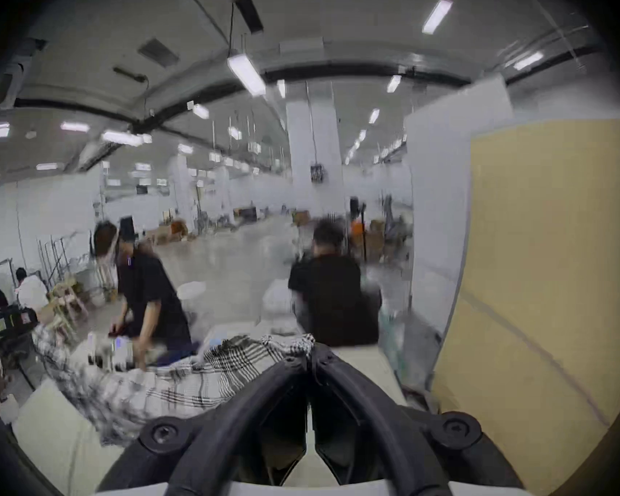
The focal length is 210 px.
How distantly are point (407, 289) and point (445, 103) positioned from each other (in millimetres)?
2095

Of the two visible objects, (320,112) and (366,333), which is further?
(320,112)

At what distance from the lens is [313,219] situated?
3.96 meters

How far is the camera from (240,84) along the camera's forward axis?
306.4 cm

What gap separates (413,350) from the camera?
132.5 cm

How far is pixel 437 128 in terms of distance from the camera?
1066 mm

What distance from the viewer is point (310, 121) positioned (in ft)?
12.24

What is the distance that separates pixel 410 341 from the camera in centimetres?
141.3

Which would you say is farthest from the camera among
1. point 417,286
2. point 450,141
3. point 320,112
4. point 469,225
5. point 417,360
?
point 320,112

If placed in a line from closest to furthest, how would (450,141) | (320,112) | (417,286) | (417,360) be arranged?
(450,141)
(417,360)
(417,286)
(320,112)

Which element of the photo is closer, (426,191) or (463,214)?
(463,214)

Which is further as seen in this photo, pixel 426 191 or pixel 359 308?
pixel 426 191

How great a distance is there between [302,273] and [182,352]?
2.618 ft

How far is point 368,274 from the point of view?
3.01 m

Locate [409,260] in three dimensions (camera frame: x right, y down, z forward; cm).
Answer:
(172.7, 19.8, 332.4)

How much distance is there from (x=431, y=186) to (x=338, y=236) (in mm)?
792

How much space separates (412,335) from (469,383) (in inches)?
37.20

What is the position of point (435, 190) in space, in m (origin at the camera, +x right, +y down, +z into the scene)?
(0.882, -0.411, 1.248)

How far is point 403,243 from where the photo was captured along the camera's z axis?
3680 mm

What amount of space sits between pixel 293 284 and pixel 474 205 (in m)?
1.04

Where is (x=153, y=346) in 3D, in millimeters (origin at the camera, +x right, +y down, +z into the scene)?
(-908, 556, 870)

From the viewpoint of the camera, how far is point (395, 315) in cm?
173.0

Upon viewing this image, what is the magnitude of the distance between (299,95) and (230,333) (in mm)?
4500
